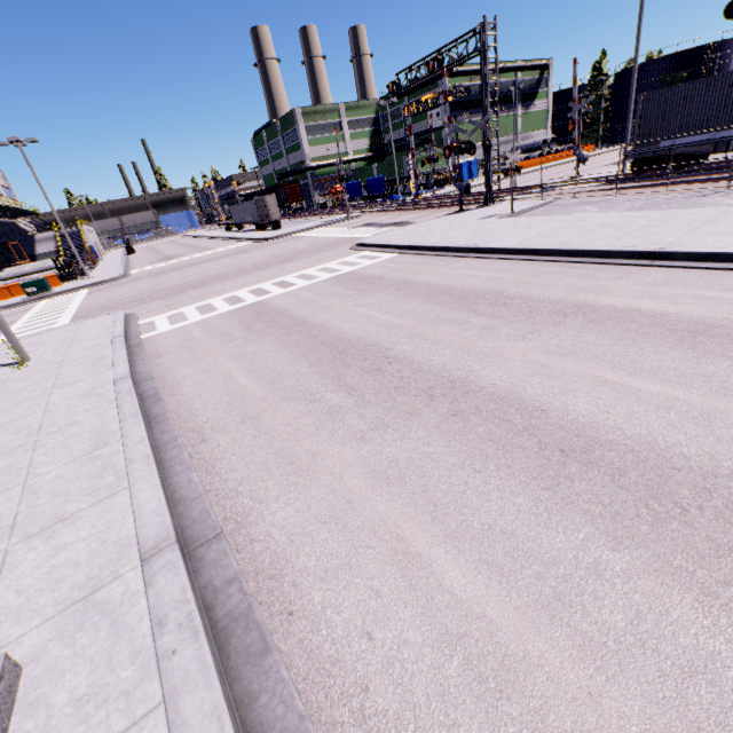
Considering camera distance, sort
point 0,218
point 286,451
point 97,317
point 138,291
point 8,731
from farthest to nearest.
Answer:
point 0,218
point 138,291
point 97,317
point 286,451
point 8,731

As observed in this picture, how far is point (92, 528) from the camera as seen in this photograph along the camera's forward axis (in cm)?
409

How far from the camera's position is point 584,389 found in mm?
5062

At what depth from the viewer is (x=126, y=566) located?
3.54 metres

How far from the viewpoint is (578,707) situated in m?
2.27

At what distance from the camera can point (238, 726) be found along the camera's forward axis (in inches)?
95.8

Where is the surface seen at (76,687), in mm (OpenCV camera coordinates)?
(-2109, 2334, 2662)

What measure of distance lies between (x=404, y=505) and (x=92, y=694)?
2.82 meters

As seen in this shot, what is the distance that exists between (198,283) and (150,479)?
16981 mm

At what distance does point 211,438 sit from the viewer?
18.9 feet

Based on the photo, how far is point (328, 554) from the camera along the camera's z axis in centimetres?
354

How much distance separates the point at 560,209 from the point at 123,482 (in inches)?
818

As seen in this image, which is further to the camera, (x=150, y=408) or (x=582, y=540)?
(x=150, y=408)

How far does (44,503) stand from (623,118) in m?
99.2

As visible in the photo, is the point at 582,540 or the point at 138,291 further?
the point at 138,291

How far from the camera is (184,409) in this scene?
6.82m

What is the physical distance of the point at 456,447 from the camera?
454 cm

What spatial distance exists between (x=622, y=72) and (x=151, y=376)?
322ft

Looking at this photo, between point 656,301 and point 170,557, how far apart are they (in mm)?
8842

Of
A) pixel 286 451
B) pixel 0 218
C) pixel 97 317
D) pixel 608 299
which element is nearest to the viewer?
pixel 286 451

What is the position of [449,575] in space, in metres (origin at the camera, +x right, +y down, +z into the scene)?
(0.71, 1.79, 3.14)

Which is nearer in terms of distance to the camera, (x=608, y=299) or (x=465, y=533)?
(x=465, y=533)

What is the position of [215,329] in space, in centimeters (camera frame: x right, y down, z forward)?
(-457, -113, 1111)
